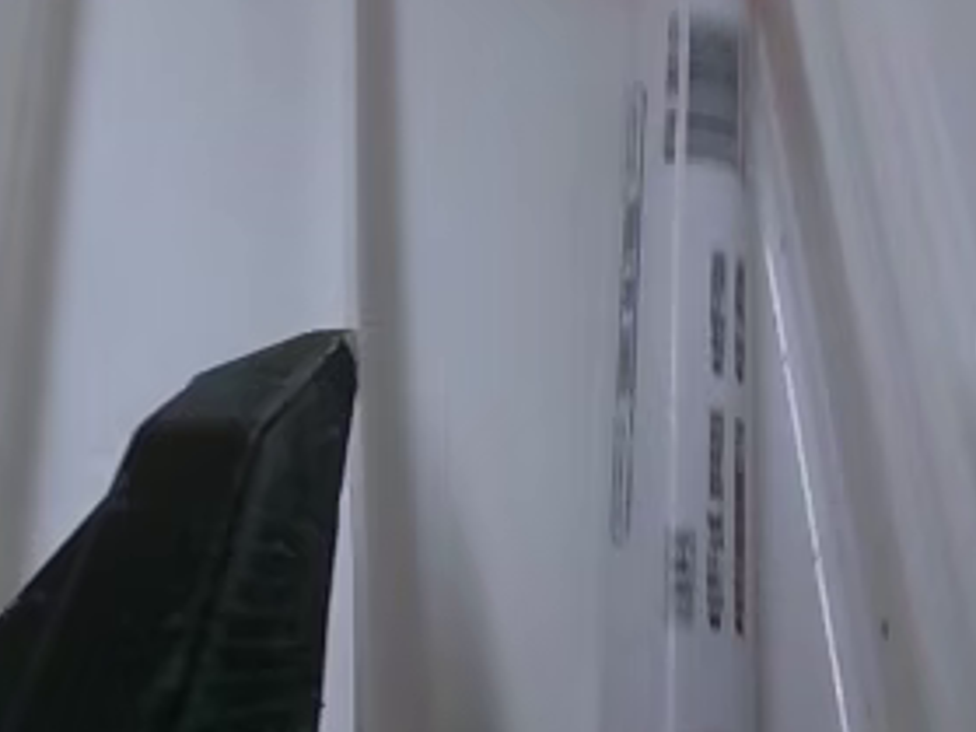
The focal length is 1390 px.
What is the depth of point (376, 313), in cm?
14.5
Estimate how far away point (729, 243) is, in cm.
14.5
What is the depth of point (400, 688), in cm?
12.8
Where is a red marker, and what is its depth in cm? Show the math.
Pixel: (687, 429)
Endpoints: (615, 467), (755, 467)
Size in pixels = 755 − 615 = 140 px
True size ≈ 1.4 cm
Distance from the camera = focal length × true size ÷ size in pixels = 1390 × 1.4 ÷ 140 = 13.9 cm
